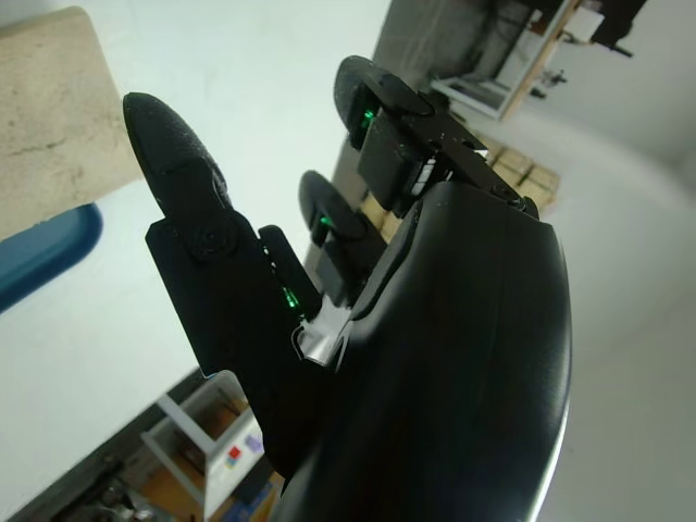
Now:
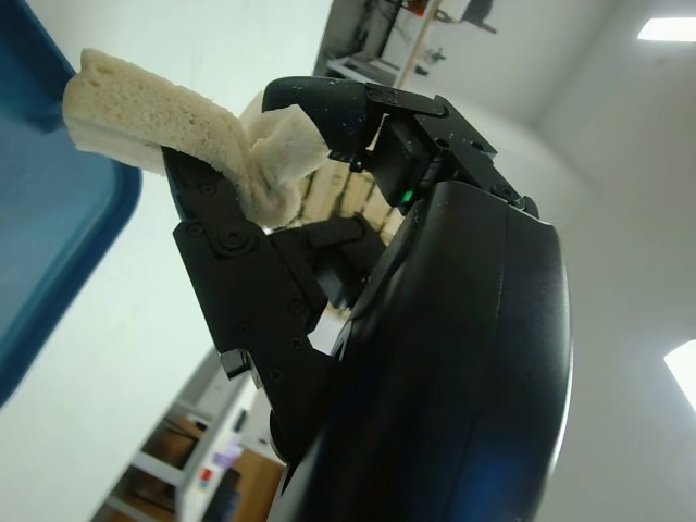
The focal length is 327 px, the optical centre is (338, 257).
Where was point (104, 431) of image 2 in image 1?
[118, 375]
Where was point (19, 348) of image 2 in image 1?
[25, 281]
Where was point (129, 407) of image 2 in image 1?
[145, 361]
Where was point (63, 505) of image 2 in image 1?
[72, 426]
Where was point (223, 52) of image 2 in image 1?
[237, 67]
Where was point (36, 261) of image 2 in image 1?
[46, 219]
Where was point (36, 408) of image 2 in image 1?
[49, 335]
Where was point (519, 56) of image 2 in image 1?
[658, 84]
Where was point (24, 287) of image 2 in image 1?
[36, 237]
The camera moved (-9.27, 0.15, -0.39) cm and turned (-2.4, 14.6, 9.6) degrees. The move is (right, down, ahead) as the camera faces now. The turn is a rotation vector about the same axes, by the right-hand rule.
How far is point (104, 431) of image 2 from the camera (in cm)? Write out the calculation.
Match in image 1: (118, 375)
Lens distortion: small
Corrected for the turn = (118, 375) rotated by (2.4, -14.6, -9.6) degrees = (5, 436)
Shift in x = 5 - 104 = -99 px
Pixels from centre = 5 - 338 = -333 px
Depth = (focal length · move right - pixels from centre · move ahead) / shift = (327 · (-9.27) - (-333) · (-0.39)) / (-99) = (-3031.29 - 129.87) / (-99) = -3161.16 / (-99) = 31.9 cm
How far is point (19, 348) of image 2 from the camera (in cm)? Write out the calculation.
Match in image 1: (25, 281)
Lens distortion: too large to triangulate
Depth ≈ 16.4 cm
